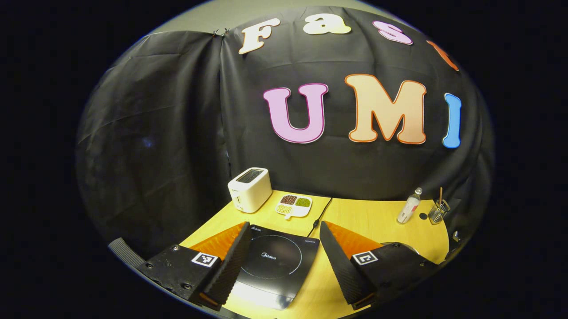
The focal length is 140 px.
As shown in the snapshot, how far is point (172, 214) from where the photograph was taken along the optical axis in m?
0.464

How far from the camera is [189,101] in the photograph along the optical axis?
522 mm

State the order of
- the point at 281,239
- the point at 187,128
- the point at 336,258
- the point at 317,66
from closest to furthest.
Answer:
the point at 336,258 < the point at 281,239 < the point at 317,66 < the point at 187,128

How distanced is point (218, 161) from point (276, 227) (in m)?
0.539

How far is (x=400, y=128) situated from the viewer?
426mm

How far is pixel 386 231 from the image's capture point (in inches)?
15.43

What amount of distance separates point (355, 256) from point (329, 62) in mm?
679

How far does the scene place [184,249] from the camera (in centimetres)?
6.5

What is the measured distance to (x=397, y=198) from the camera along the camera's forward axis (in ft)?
1.783

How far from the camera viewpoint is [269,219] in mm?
569

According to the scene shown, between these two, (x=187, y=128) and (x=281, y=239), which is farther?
(x=187, y=128)

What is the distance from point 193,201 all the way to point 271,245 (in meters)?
0.472

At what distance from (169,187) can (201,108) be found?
0.485 metres

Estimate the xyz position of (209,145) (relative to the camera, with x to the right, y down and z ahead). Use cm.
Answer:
(-42.3, -10.3, 70.0)

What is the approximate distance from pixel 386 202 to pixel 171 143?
3.522 feet

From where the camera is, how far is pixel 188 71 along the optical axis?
0.455 metres

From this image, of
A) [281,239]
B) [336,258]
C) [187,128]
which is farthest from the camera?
[187,128]

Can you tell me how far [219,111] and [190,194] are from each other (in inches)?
21.67

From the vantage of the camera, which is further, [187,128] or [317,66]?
[187,128]

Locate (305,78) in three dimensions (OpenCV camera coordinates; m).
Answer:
(0.086, -0.410, 0.507)

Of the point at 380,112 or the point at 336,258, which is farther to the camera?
the point at 380,112

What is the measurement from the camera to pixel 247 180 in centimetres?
62.4

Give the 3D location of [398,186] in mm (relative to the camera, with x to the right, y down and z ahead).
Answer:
(550, 135, 522)
